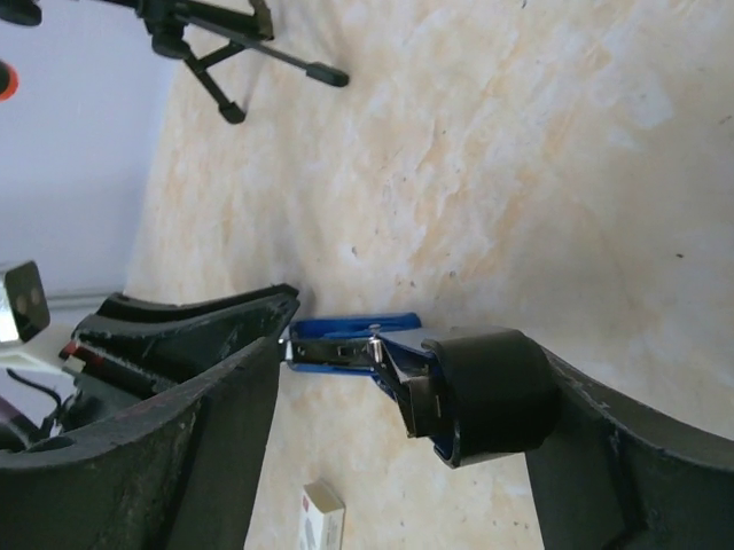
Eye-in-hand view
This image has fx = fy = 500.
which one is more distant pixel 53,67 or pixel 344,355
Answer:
pixel 53,67
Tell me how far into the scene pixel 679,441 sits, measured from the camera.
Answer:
71 millimeters
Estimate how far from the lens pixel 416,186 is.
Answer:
242 millimeters
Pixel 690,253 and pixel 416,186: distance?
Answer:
131 millimeters
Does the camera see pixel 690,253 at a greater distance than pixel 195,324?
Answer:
no
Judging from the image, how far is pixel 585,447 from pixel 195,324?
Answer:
255 millimeters
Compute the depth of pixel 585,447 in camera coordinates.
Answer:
87 millimeters
